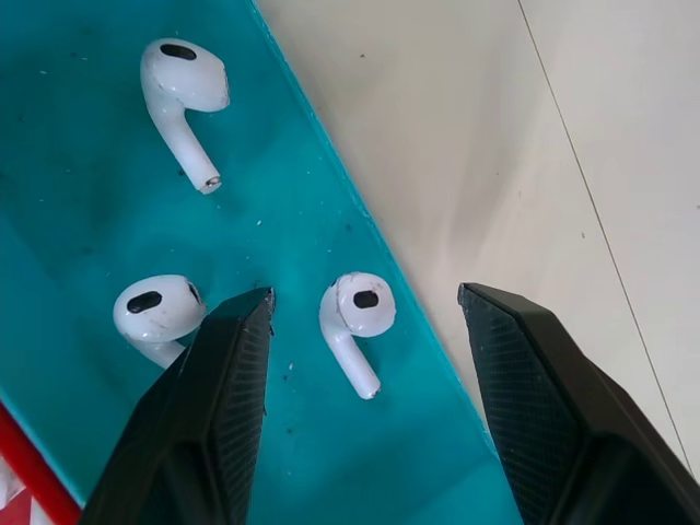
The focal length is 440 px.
What width must the gripper clear to close on the tiny white earbud at (159, 308) (inches)? Answer in JSON.
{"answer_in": 0.7}
How far back from the lens is the tiny white earbud at (159, 308) (inches)? Answer in JSON.
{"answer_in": 3.9}
